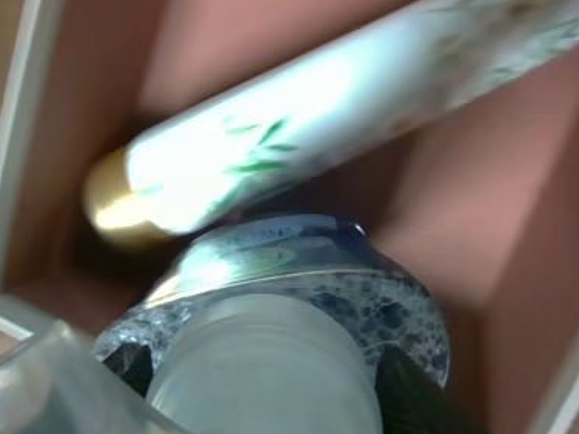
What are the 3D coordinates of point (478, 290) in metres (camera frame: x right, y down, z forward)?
(0.087, 0.034, 0.237)

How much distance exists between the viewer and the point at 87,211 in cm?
22.7

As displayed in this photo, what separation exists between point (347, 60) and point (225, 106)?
0.048 m

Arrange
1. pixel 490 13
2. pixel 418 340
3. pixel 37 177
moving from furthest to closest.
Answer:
1. pixel 37 177
2. pixel 490 13
3. pixel 418 340

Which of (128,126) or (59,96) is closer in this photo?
(59,96)

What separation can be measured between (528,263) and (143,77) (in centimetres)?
19.2

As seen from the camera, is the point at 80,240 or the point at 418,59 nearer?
the point at 418,59

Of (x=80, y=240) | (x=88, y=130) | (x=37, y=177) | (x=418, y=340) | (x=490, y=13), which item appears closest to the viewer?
(x=418, y=340)

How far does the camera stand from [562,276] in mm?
177

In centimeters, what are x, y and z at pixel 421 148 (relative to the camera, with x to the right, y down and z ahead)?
(5.9, -3.1, 22.8)

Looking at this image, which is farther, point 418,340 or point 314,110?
point 314,110

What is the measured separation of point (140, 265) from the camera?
242mm

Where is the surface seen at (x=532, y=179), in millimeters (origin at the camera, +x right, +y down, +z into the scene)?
(106, -17, 225)

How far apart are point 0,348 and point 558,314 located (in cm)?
28.5

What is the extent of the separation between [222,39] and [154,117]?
0.050m

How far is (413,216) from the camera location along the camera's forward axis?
235 millimetres

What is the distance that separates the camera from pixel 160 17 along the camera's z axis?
9.09 inches

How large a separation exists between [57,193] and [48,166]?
0.016m

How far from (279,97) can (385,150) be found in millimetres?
70

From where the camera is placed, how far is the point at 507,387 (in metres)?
0.186

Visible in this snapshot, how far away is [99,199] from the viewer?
205 millimetres

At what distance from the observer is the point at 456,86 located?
178mm

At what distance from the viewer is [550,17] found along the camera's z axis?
0.164 m
